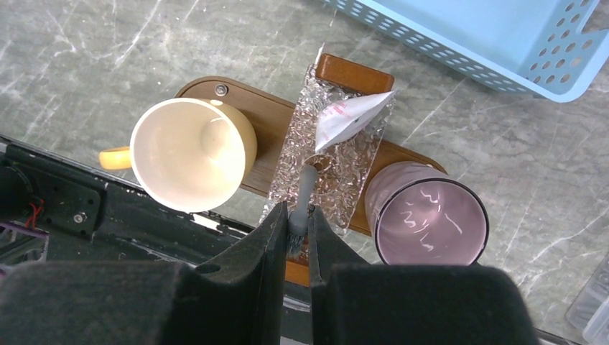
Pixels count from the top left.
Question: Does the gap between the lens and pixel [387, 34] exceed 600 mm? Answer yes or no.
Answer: No

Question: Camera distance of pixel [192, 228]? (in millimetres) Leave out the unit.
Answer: 365

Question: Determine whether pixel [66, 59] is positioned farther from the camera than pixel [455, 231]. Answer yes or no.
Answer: Yes

